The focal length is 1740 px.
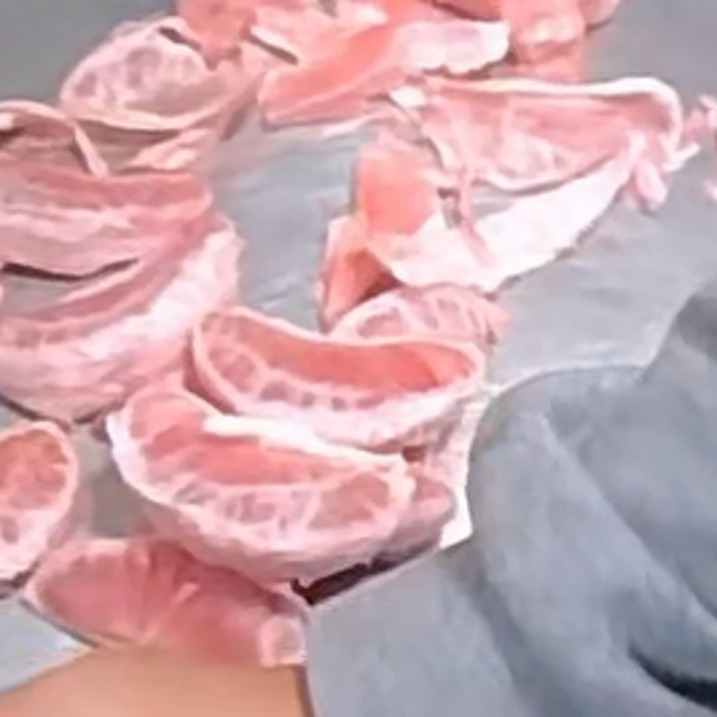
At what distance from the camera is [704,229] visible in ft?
2.055

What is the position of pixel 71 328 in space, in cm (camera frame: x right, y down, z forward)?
(-9.3, -1.0, 56.0)

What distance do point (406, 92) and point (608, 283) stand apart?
0.105 metres

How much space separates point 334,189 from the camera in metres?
0.623

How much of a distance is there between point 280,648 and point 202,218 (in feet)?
0.539

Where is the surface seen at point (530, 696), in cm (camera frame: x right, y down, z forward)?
(3.8, 7.5, 38.4)

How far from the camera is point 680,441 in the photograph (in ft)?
1.230

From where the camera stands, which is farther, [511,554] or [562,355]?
[562,355]

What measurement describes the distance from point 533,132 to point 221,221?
0.398ft

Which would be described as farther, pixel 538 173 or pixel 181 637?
pixel 538 173

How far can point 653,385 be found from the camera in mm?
391

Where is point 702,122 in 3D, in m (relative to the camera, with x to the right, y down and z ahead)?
(0.125, -0.086, 0.644)

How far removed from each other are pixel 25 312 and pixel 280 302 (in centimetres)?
8.8

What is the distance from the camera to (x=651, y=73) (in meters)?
0.678

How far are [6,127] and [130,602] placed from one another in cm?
19.7

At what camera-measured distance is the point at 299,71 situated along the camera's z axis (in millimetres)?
648

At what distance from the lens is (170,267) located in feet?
1.895

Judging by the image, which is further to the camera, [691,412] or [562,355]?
[562,355]

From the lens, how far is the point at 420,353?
56.3 cm

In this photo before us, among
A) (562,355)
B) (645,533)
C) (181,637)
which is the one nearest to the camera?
(645,533)

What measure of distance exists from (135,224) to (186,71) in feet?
0.270

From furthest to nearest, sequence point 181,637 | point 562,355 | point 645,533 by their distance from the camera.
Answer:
point 562,355
point 181,637
point 645,533

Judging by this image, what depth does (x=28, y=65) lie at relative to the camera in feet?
2.161
